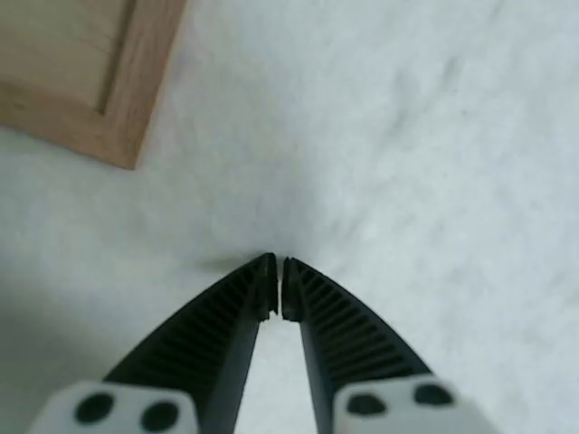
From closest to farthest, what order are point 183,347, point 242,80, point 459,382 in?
point 183,347, point 242,80, point 459,382

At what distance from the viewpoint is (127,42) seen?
0.325 feet

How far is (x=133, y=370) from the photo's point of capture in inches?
3.15

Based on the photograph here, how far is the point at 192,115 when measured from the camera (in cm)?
10.8

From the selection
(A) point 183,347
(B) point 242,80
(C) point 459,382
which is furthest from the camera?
(C) point 459,382

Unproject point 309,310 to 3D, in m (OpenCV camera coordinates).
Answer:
(0.006, 0.024, 0.099)

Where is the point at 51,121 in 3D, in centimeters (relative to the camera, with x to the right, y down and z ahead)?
(-5.8, -2.2, 10.2)

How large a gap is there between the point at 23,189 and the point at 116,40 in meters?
0.047

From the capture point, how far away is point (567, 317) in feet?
0.427

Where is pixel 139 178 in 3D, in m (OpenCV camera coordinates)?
(-0.039, -0.009, 0.112)

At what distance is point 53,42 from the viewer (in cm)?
10.0

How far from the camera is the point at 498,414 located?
0.139 m

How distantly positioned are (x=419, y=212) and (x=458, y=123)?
2.6 cm

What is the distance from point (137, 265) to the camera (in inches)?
4.67

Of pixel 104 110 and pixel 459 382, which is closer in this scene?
pixel 104 110

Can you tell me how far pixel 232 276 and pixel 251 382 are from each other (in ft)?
0.145

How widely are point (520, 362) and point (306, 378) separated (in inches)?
2.76

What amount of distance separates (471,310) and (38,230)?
5.09 inches

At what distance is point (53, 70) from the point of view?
10.1 cm

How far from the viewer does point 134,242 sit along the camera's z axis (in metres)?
0.117

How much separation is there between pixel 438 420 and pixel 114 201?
0.304 feet

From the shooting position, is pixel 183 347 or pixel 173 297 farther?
pixel 173 297
